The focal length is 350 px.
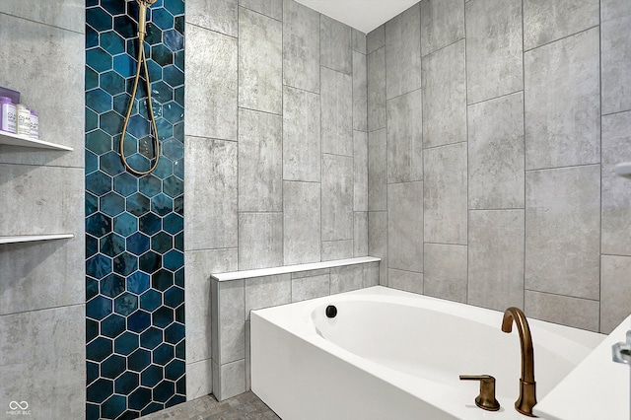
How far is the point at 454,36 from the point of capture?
2.29m

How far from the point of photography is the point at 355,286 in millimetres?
2670

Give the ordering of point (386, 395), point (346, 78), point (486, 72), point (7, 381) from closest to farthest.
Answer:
point (386, 395), point (7, 381), point (486, 72), point (346, 78)

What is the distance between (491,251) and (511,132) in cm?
71

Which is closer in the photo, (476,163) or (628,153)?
(628,153)

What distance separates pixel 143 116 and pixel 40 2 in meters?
0.64

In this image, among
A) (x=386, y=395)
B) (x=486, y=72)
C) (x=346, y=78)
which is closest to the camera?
(x=386, y=395)

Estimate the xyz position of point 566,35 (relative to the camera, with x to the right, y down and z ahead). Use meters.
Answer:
(1.30, -0.91, 1.79)

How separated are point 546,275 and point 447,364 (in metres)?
0.73

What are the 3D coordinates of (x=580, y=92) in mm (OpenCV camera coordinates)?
(1336, -595, 1751)

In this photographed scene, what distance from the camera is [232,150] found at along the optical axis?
2.21 meters

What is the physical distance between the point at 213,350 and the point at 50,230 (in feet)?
3.56

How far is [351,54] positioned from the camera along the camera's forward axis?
284 cm

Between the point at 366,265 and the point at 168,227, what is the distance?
1.49m

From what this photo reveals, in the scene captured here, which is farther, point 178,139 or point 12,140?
point 178,139

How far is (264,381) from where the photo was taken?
2020mm

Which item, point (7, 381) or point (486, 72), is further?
point (486, 72)

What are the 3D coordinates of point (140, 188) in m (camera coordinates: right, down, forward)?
(-0.96, -0.12, 1.91)

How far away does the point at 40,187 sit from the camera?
1.64m

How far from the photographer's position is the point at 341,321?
7.57ft

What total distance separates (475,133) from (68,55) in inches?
89.9

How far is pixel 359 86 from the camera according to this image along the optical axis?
289cm

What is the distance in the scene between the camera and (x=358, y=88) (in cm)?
289
